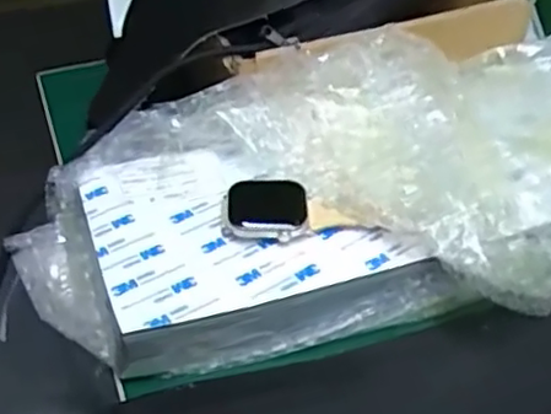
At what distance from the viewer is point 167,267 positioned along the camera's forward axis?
35.4cm

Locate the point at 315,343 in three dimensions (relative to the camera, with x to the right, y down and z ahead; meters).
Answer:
(0.019, 0.065, 0.362)

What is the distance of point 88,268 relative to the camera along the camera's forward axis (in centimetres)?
36.3

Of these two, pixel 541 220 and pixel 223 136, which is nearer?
pixel 541 220

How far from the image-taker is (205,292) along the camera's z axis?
343 mm

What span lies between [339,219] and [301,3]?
15.9cm

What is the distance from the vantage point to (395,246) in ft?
1.203

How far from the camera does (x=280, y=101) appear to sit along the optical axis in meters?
0.416

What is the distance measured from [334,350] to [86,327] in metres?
0.122

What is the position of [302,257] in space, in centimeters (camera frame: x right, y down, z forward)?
(1.3, 2.4, 36.3)

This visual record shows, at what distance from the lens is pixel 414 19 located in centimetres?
44.6

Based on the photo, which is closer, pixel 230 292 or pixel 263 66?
pixel 230 292

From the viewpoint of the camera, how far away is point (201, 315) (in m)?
0.333

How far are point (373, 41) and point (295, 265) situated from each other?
14.3 centimetres

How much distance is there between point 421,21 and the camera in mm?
448

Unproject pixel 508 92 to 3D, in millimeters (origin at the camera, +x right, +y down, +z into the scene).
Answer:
(141, -70, 462)

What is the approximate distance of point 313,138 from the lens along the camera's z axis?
40.0cm

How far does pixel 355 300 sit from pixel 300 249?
3.5 cm

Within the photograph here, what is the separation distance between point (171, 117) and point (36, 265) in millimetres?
112

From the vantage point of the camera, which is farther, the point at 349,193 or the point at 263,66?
the point at 263,66

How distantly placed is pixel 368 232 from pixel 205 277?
0.085 metres
